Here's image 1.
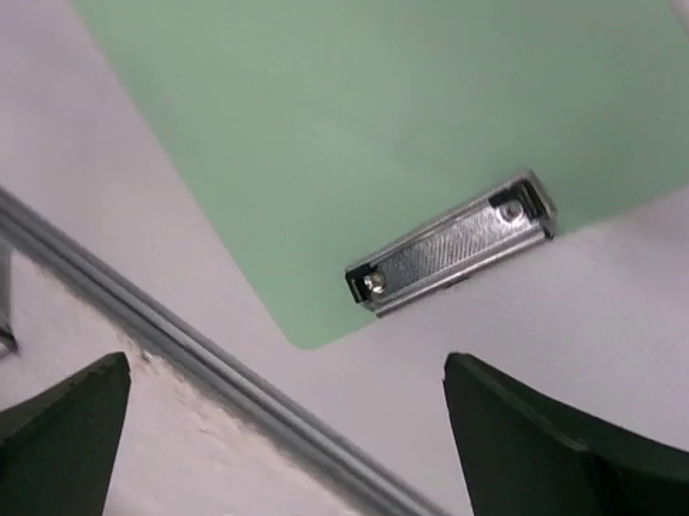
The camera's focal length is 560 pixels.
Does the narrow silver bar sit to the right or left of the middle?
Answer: right
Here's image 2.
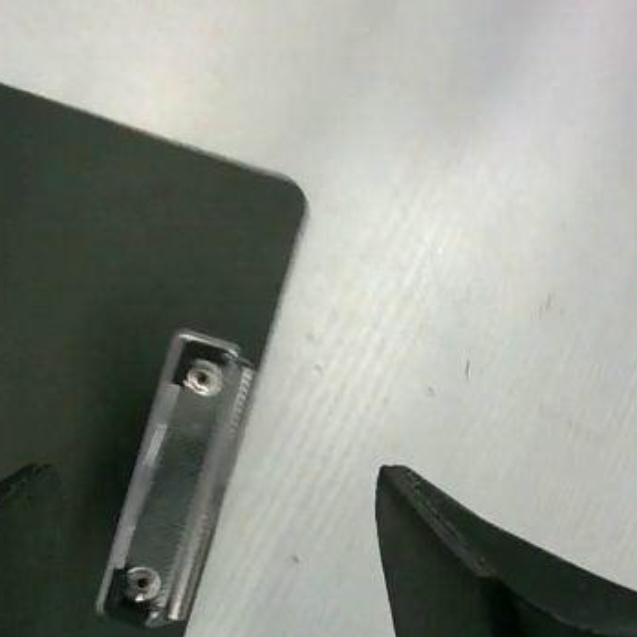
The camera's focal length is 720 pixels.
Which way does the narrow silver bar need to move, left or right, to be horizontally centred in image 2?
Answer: right
